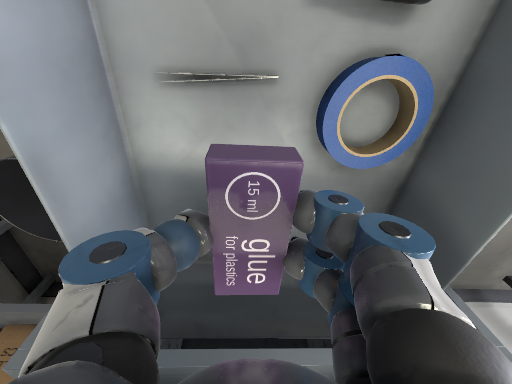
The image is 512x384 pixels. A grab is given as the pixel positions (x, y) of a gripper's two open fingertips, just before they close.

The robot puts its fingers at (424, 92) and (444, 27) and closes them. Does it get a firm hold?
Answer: No

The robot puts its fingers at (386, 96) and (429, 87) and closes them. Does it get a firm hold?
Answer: Yes

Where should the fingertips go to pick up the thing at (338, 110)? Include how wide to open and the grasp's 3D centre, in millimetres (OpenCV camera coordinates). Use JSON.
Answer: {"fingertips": [[381, 93], [409, 47]], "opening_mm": 43, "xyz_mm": [141, -122, 209]}

